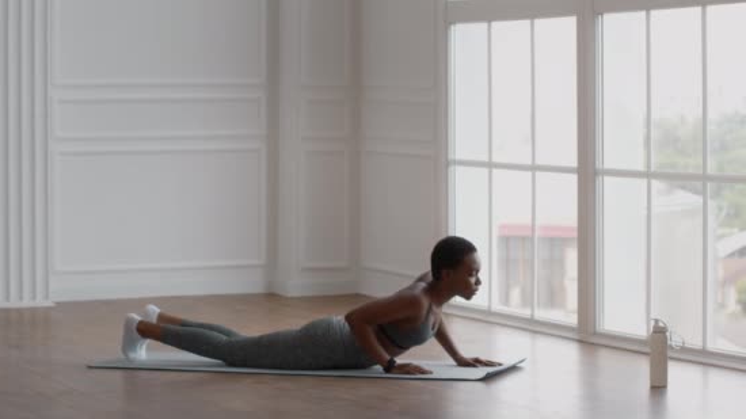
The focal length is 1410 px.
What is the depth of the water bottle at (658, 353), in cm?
579.7
